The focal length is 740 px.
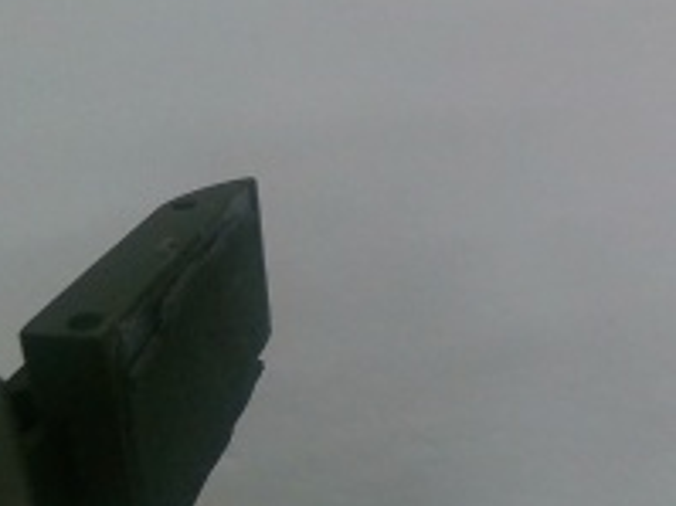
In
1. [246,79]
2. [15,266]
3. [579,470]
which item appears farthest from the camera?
[246,79]

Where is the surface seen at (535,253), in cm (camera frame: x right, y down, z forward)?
(4.5, 0.0, 16.3)

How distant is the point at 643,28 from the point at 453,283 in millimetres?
110

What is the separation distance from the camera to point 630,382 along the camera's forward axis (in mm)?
147

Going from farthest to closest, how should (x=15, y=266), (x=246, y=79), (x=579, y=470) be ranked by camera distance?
(x=246, y=79) → (x=15, y=266) → (x=579, y=470)

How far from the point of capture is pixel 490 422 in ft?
0.467

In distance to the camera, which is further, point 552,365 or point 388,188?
point 388,188

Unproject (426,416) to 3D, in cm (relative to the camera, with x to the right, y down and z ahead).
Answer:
(1.8, 3.1, 14.3)

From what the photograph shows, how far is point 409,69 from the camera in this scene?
0.193 meters

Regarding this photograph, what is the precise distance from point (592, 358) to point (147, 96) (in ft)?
0.394

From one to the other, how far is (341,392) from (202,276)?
0.229 feet

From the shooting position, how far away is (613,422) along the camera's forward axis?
0.466 feet

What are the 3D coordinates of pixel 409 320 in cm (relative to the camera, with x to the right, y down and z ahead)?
(1.5, 1.4, 15.4)

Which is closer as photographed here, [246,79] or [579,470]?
[579,470]

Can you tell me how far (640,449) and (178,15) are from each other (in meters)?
0.156

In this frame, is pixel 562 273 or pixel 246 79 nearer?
pixel 562 273

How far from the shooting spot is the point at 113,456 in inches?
2.81

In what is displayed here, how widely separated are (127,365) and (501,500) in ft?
0.290

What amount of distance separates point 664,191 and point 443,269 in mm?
63

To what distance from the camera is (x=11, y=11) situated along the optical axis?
19.8cm

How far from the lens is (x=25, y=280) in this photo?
0.519ft

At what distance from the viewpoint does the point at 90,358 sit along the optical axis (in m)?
0.069

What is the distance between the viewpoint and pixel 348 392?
0.146 metres
